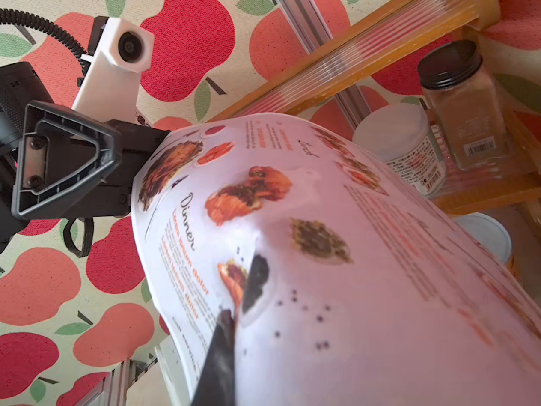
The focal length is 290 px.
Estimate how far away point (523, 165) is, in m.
0.24
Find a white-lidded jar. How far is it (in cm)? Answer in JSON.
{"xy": [390, 132], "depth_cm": 27.6}
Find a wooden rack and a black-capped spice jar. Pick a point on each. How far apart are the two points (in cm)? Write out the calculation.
Wooden rack: pixel (373, 43), depth ≈ 27.2 cm
Black-capped spice jar: pixel (462, 101), depth ≈ 24.0 cm
Difference in the image plane ≈ 8.2 cm
Depth difference = 27.2 - 24.0 = 3.2 cm
Straight-line distance = √(difference in the image plane² + depth difference²) = √(8.2² + 3.2²) = 8.8 cm
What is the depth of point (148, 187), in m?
0.16
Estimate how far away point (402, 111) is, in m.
0.29
